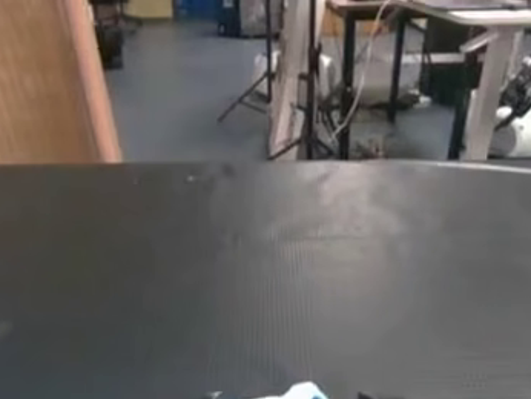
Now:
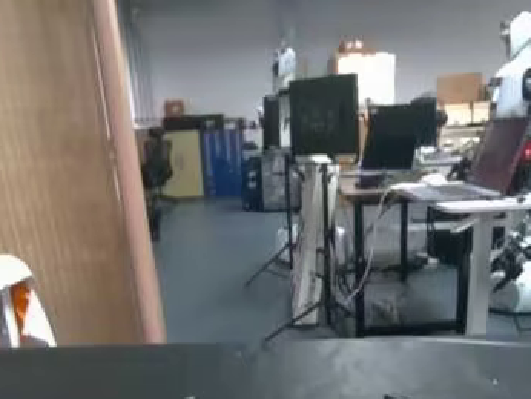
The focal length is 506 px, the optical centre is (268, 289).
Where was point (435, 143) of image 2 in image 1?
out of view
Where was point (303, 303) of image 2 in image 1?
[281, 139]
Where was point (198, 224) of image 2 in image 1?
[166, 50]
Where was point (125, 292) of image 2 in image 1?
[76, 120]
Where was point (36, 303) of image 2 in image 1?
out of view
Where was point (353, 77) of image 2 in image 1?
out of view
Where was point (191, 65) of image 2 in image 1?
out of view
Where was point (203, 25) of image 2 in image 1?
out of view
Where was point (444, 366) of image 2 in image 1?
[474, 198]
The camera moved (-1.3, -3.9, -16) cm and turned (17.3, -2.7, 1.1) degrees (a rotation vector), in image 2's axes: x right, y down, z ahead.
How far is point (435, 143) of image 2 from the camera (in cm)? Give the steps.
Match in image 1: out of view, so can't triangulate
Depth by eye: about 378.4 cm
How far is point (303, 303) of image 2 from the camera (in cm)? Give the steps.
Match in image 1: (281, 139)
Lens distortion: small
Without the rotation = (281, 139) rotated by (-17.3, 2.7, -1.1) degrees = (303, 295)
Disparity in y = 295 - 303 = -8 px, too small to triangulate
Depth by eye: about 268.2 cm
